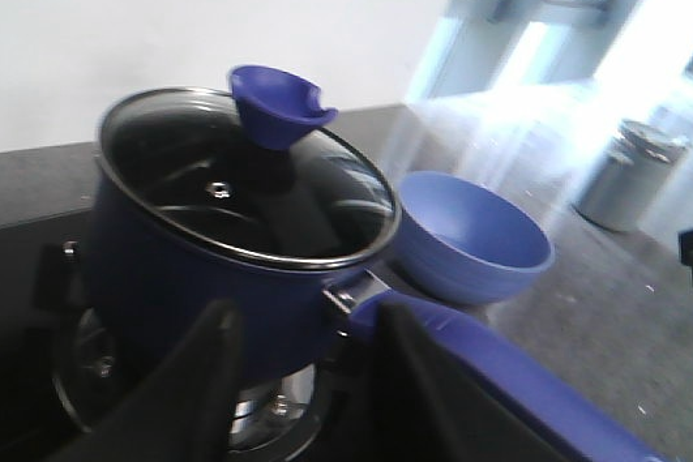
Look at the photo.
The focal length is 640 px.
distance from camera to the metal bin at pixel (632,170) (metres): 0.782
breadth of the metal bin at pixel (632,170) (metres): 0.072
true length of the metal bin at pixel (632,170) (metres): 0.142
